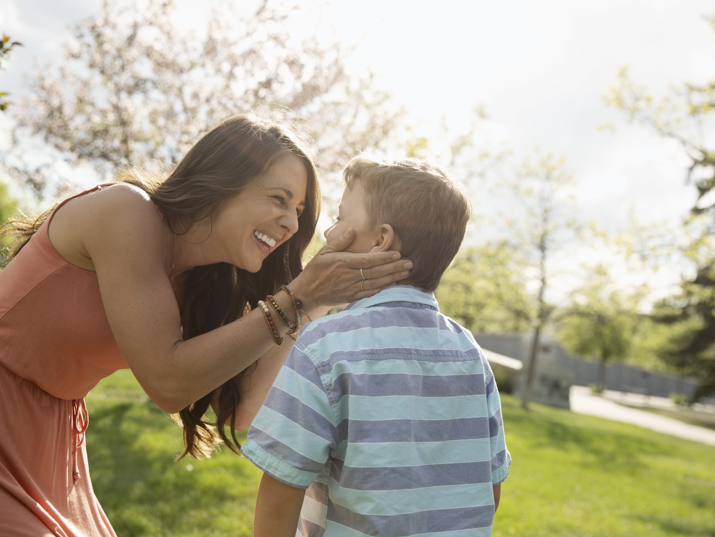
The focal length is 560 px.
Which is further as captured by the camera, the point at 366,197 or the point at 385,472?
the point at 366,197

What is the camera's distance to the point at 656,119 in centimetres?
1157

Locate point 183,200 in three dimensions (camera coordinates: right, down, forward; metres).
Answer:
(-0.66, -0.26, 2.12)

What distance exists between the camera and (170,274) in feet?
7.64

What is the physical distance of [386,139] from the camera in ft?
39.0

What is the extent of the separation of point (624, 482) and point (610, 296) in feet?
46.3

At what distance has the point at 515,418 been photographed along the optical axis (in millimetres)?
15686

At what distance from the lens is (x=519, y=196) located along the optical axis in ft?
72.4

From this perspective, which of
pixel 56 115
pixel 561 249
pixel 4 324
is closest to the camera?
pixel 4 324

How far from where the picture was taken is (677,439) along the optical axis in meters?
17.5

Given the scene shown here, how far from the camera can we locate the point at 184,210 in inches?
84.0

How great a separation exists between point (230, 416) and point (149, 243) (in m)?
1.00

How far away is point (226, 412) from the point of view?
2.52 metres

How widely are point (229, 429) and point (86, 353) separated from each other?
1.19 meters

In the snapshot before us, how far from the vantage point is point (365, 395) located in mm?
1555

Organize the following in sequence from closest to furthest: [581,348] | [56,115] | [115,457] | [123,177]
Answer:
[123,177]
[115,457]
[56,115]
[581,348]

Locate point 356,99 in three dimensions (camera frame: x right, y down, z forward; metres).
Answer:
(-0.03, -3.55, 11.80)

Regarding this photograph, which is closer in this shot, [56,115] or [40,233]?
[40,233]

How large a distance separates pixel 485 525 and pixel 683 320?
26390 mm

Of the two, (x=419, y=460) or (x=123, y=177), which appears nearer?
(x=419, y=460)

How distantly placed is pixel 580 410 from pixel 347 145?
57.1 feet

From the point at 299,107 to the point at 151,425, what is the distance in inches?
279

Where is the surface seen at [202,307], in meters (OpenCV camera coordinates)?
(-0.72, 0.18, 2.58)
